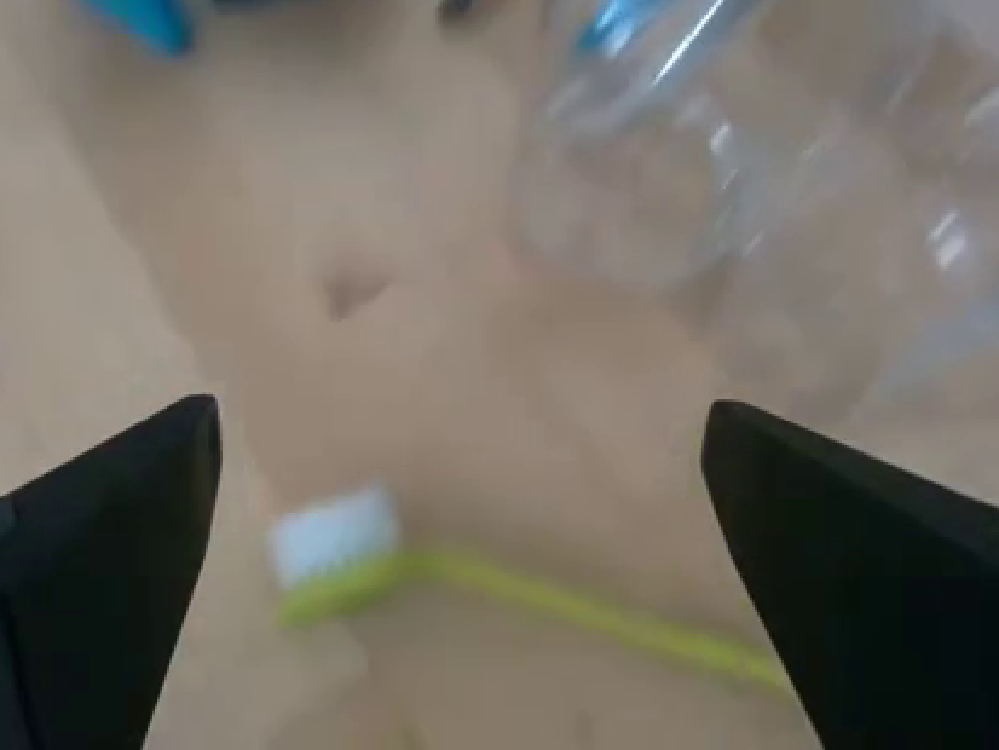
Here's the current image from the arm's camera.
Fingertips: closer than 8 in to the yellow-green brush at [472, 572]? Yes.
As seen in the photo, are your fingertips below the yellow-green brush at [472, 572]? No.
